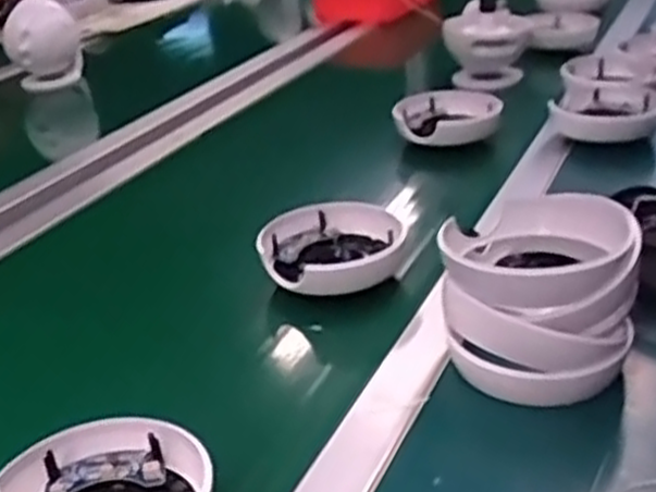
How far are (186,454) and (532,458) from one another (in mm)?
197

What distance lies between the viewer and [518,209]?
579 millimetres

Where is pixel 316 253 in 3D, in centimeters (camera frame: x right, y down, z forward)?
(-1.0, 0.6, 70.6)

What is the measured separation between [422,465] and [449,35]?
0.783 m

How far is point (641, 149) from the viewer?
0.932 metres

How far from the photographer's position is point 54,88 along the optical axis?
1395 millimetres

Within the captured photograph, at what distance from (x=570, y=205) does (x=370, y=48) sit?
1252mm

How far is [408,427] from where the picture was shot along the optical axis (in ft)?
1.684

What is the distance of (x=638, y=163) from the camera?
0.948 m

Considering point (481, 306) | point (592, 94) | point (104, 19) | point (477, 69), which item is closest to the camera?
point (481, 306)

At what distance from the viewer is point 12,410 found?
991mm

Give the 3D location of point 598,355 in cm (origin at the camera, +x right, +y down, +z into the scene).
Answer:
(16.2, 6.5, 50.5)

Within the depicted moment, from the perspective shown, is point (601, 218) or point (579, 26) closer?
point (601, 218)

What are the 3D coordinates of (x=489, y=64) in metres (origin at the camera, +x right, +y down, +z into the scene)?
(0.221, -0.248, 1.160)

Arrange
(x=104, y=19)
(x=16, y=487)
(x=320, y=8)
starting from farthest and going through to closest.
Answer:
1. (x=104, y=19)
2. (x=320, y=8)
3. (x=16, y=487)

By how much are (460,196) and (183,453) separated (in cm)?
62.7

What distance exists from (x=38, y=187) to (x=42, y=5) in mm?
442

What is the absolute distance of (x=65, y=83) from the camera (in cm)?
139.3

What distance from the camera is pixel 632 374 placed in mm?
553

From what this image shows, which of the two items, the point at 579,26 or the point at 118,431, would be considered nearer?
the point at 118,431

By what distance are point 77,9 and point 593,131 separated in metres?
1.356

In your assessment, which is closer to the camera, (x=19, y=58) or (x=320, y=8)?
(x=19, y=58)

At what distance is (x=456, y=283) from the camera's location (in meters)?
0.524
